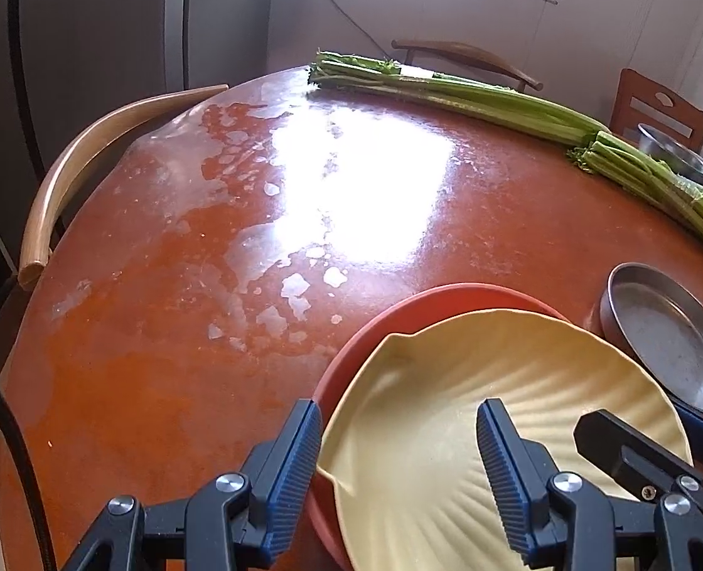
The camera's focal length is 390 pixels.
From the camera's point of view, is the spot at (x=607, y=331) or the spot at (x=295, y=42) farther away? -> the spot at (x=295, y=42)
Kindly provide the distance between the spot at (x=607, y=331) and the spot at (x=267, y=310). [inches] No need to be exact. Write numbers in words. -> eight inches
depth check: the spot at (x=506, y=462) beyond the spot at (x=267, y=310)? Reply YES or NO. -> NO
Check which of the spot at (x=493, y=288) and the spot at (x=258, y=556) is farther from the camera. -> the spot at (x=493, y=288)
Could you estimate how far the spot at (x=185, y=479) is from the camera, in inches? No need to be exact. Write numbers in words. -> five inches
